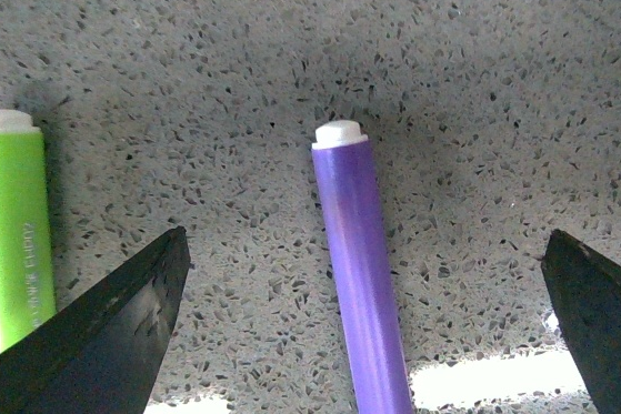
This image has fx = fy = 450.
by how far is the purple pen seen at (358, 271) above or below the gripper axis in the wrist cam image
down 16 millimeters
